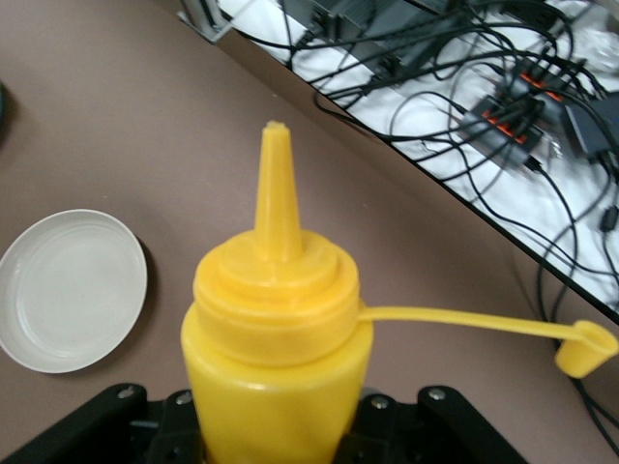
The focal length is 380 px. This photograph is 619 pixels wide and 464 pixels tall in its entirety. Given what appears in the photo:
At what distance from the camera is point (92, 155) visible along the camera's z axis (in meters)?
0.522

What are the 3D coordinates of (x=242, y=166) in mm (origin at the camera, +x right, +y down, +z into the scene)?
(-94, -90, 503)

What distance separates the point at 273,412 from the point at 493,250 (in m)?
0.440

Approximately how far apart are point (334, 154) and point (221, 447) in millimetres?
443

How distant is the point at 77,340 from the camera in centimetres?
45.5

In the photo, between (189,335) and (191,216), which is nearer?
(189,335)

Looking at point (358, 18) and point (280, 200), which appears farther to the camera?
point (358, 18)

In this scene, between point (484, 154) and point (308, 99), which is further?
point (308, 99)

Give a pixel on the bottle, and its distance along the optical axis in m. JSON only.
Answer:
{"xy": [276, 337], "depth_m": 0.077}

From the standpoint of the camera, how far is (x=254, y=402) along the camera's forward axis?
0.257 feet

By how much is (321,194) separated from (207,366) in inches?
16.33

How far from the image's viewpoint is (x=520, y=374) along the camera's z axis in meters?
0.419

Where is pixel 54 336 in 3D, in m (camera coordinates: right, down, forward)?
(-0.319, 0.128, 0.459)

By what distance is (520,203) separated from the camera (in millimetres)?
467

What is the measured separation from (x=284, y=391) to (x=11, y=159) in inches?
24.96

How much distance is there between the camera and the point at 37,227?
18.61 inches

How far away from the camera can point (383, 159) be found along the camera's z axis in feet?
1.616

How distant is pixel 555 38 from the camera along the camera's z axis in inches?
19.73
